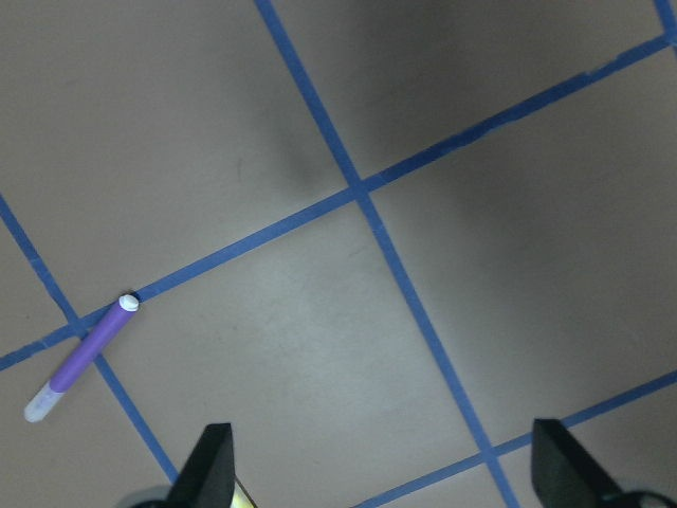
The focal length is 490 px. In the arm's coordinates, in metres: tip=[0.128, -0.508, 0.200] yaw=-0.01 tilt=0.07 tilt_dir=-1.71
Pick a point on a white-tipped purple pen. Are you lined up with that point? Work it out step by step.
White-tipped purple pen: at (123, 309)
Spot straight below the gripper: (362, 282)
Gap right in the image ≈ -0.176 m
Gap up in the image ≈ -0.015 m
Image right, in the arm's axes = (cos(yaw), sin(yaw)) = (cos(-0.01), sin(-0.01)) = (1.000, -0.010)
Image up, in the arm's axes = (-sin(yaw), cos(yaw)) = (0.010, 1.000)
Move = gap right * image right + gap up * image up = -0.176 * (1.000, -0.010) + (-0.015) * (0.010, 1.000) = (-0.176, -0.013) m
Goal = tip + move = (0.128, -0.508) + (-0.176, -0.013) = (-0.048, -0.521) m
Distance to move = sqrt((-0.176)^2 + (-0.013)^2) = 0.176 m
Lined up (within 0.02 m)? 0.176 >= 0.02, so no
